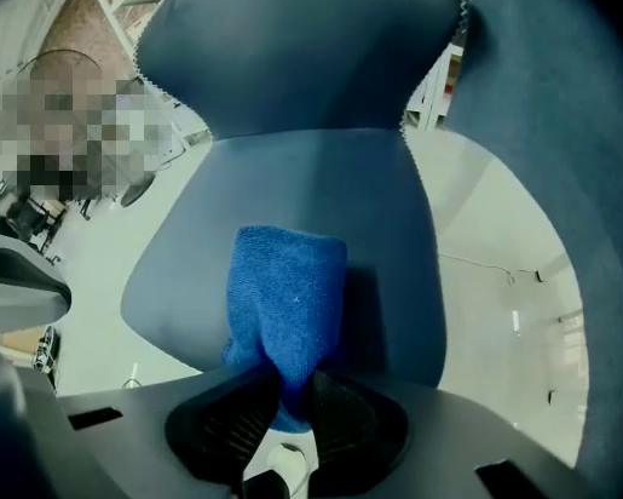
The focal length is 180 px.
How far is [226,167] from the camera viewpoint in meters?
0.280

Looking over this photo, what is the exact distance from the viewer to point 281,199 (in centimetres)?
21.8

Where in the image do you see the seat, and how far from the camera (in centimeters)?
[300,212], 20.3 centimeters

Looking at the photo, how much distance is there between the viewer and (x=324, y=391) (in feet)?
0.245

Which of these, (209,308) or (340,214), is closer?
(209,308)

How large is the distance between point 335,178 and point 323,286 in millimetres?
165

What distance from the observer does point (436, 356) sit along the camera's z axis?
11.7 cm

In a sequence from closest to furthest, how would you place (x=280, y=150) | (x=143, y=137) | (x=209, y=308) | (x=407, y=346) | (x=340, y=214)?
(x=407, y=346) < (x=209, y=308) < (x=340, y=214) < (x=280, y=150) < (x=143, y=137)

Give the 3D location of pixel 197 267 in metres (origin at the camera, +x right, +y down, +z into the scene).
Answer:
(-0.131, 0.018, 0.186)

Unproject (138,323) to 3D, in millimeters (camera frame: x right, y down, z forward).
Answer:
(-209, 87, 153)

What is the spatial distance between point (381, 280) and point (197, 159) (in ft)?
5.436

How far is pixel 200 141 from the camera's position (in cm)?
144.2

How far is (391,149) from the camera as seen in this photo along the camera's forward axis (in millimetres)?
250

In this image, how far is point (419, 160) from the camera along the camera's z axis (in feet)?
3.051

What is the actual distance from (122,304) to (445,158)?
1.456m

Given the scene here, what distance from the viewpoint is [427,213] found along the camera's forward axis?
189 mm

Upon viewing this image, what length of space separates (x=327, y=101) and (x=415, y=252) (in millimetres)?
266

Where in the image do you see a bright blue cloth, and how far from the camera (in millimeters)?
[284, 308], 98 millimeters

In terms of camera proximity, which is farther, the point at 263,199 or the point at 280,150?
the point at 280,150
